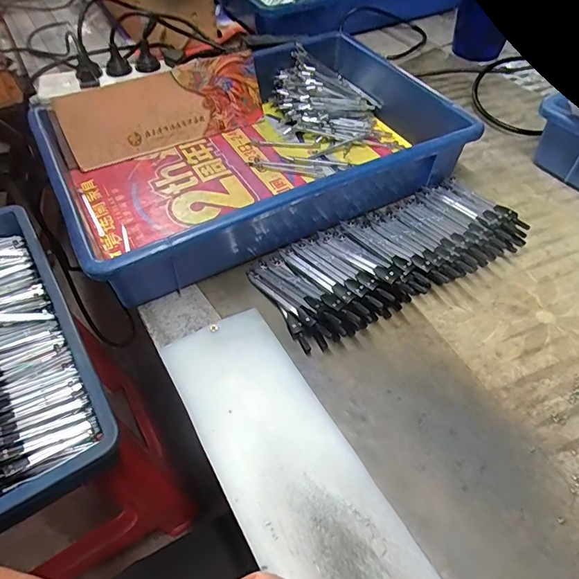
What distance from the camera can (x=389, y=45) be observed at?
0.721 meters

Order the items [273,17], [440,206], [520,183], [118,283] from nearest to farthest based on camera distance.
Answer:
[118,283]
[440,206]
[520,183]
[273,17]

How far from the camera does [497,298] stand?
414mm

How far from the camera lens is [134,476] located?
0.705 metres

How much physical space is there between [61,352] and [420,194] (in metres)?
0.460

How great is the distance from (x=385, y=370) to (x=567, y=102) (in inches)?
14.10

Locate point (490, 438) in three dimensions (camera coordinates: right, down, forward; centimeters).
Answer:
(15.3, 11.4, 33.1)

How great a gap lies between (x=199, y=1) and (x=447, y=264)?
53.9cm

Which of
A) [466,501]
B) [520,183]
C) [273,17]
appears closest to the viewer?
[466,501]

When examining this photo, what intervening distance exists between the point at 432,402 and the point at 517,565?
0.116m

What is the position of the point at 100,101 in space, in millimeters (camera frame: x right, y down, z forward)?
(-213, -212, 491)

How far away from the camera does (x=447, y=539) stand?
0.953ft

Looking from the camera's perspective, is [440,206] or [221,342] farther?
[440,206]

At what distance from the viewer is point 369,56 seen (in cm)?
55.0

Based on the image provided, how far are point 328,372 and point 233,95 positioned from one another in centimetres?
37.0

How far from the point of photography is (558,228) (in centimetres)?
46.8

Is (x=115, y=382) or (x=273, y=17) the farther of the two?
(x=115, y=382)

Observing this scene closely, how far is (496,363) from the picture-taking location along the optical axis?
374mm

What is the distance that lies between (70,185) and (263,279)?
0.812 feet

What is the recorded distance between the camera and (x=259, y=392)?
1.134 feet

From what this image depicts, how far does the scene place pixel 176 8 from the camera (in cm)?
60.8

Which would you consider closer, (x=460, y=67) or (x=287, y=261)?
(x=287, y=261)

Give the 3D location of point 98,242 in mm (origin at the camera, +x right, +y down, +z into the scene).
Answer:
(-198, -48, 450)
